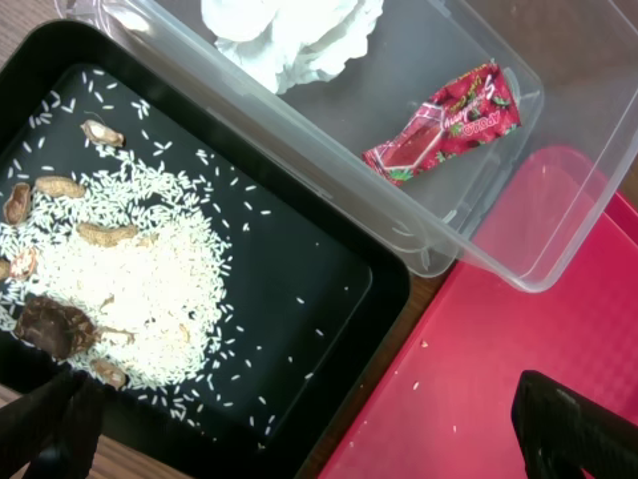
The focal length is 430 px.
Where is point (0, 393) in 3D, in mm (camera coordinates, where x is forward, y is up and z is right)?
(259, -95, -198)

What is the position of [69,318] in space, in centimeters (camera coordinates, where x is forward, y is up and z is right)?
(26.1, -4.9, -15.4)

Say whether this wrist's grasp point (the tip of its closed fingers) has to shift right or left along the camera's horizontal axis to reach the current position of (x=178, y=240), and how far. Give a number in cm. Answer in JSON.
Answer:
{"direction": "left", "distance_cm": 8.9}

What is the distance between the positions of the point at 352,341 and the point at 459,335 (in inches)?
3.92

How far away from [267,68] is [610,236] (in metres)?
0.339

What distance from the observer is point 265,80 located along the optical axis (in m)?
0.269

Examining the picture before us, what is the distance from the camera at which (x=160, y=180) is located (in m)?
0.277

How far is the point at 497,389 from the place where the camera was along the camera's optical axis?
37.1cm

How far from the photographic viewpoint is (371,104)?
12.51 inches

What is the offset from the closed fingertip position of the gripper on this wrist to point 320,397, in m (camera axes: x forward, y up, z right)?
(0.212, -0.078, 0.005)

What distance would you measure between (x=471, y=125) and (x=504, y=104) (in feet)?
0.113

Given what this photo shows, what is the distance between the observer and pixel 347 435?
33.1 centimetres

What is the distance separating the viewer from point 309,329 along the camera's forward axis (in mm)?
316

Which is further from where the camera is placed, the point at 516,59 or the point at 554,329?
the point at 554,329

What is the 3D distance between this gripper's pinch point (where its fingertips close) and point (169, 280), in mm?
211

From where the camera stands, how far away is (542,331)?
38.1cm

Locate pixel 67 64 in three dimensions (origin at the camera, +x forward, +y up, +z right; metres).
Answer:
(0.253, 0.105, -0.151)

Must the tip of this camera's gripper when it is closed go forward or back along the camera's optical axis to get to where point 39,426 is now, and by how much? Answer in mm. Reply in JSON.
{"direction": "back", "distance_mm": 22}

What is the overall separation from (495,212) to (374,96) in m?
0.126

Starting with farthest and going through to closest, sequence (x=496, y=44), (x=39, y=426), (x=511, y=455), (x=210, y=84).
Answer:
(x=511, y=455) > (x=496, y=44) > (x=210, y=84) > (x=39, y=426)

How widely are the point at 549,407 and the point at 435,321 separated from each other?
0.892 ft

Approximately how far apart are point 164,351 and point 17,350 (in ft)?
0.283

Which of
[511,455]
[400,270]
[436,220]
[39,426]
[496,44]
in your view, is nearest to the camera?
[39,426]

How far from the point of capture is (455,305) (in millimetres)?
352

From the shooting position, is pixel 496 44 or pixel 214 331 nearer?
pixel 214 331

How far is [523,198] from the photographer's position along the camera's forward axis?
30.9 centimetres

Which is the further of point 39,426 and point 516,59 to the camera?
point 516,59
